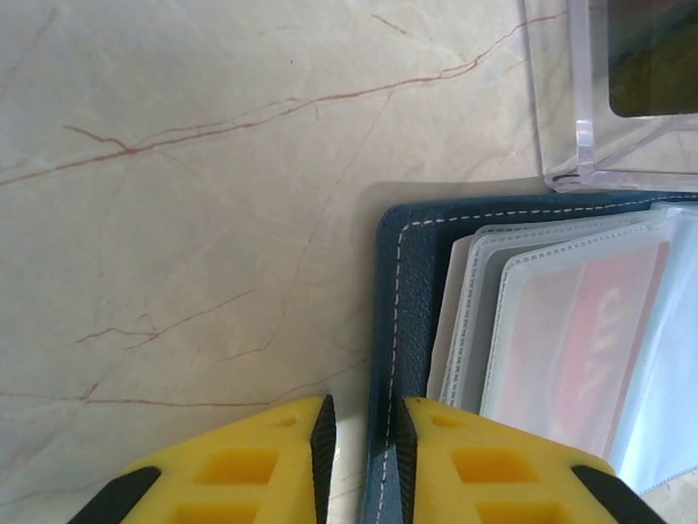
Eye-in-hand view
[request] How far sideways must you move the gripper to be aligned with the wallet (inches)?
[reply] 0.4 to the right
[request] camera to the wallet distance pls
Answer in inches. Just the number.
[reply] 3.3
